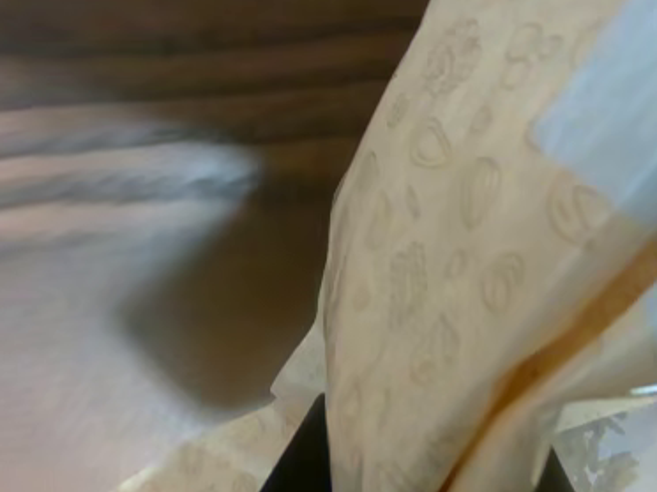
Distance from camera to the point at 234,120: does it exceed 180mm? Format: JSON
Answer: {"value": false}
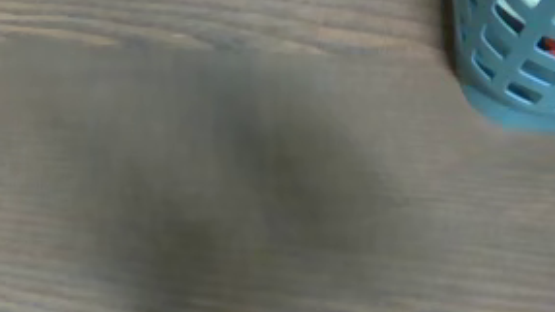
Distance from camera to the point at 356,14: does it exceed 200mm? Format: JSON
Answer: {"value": true}
